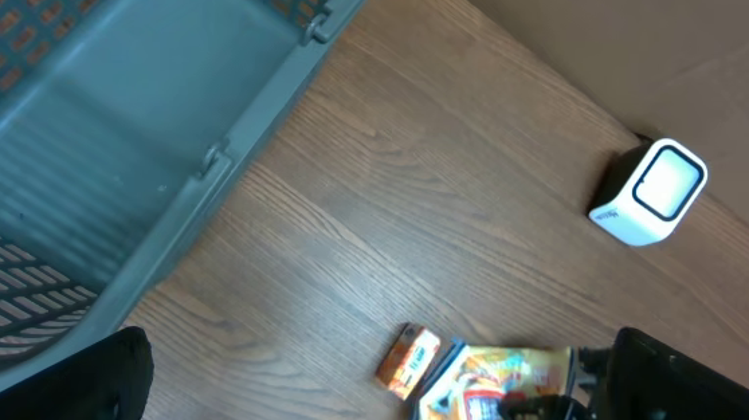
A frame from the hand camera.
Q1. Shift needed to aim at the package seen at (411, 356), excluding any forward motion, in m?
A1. 0.042 metres right, then 0.293 metres down

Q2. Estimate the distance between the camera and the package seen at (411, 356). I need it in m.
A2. about 0.477 metres

